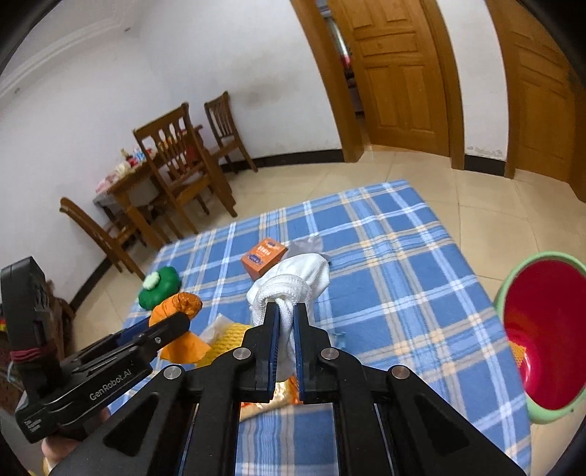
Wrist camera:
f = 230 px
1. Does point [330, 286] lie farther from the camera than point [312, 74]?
No.
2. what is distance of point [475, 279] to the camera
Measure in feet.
0.6 feet.
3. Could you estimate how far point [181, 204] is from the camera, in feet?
4.2 feet.
